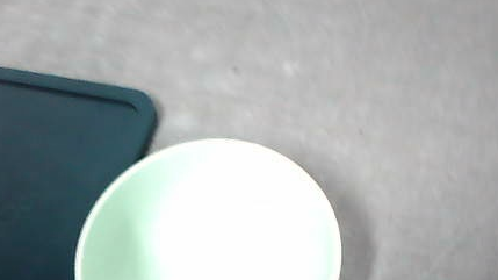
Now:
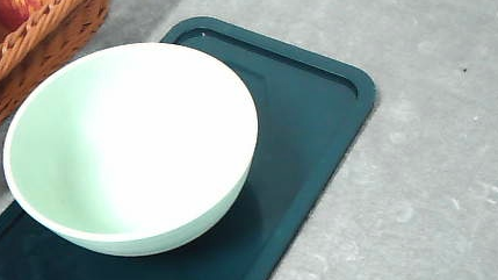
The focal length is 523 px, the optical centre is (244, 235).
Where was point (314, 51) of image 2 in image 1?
[97, 79]
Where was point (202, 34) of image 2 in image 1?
out of view
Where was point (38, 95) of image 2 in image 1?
out of view
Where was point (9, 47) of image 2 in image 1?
out of view
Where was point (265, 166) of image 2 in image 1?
[62, 204]
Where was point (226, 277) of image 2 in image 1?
out of view
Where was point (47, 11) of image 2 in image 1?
out of view
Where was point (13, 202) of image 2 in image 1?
out of view
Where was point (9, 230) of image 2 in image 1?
out of view
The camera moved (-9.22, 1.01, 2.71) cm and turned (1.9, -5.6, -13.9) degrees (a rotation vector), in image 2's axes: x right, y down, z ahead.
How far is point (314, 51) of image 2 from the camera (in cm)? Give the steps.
Same point in image 1: (97, 79)
Lens distortion: small
Without the rotation = (97, 79) rotated by (-1.9, 5.6, 13.9) degrees = (190, 77)
Shift in x = 190 - 314 = -124 px
Pixels from centre = 190 - 244 = -54 px
Depth = (focal length × move right - pixels from centre × move ahead) / shift = (523 × (-9.22) - (-54) × 2.71) / (-124) = (-4822.06 - (-146.34)) / (-124) = -4675.72 / (-124) = 37.7 cm
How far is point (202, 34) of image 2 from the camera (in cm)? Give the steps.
Same point in image 1: out of view, so can't triangulate
Estimated depth ≈ 39.4 cm
